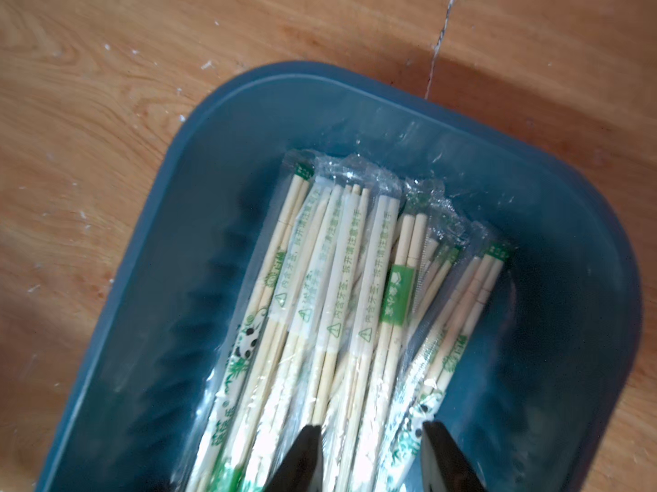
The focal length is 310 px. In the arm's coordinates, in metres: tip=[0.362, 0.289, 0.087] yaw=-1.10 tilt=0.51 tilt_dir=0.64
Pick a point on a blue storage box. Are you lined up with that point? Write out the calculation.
Blue storage box: at (546, 364)
Where the gripper would land: (385, 377)
Error right in the image: about 0.066 m
Error up in the image: about 0.015 m
Image right, in the arm's axes = (cos(yaw), sin(yaw)) = (cos(-1.10), sin(-1.10)) = (0.454, -0.891)
Image up, in the arm's axes = (-sin(yaw), cos(yaw)) = (0.891, 0.454)
Move = error right * image right + error up * image up = 0.066 * (0.454, -0.891) + 0.015 * (0.891, 0.454) = (0.043, -0.052) m
Target = tip + move = (0.362, 0.289) + (0.043, -0.052) = (0.405, 0.237) m
Length of the move = sqrt(0.043^2 + (-0.052)^2) = 0.067 m
Lined up (within 0.02 m)? 0.067 >= 0.02, so no
